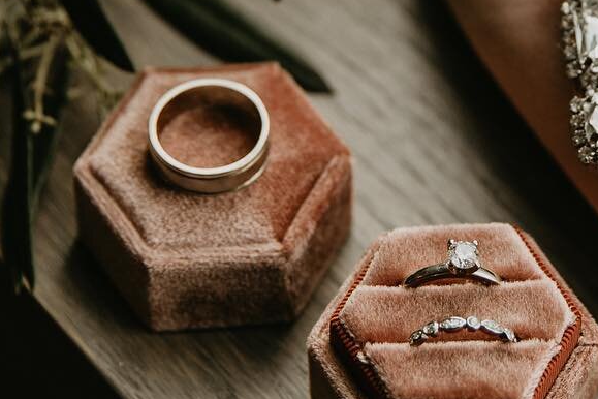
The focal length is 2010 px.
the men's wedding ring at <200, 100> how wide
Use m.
approx. 0.021 m
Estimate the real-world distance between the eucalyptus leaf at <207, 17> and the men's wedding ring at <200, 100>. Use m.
approx. 0.032 m
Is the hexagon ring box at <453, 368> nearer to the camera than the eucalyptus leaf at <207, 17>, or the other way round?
the hexagon ring box
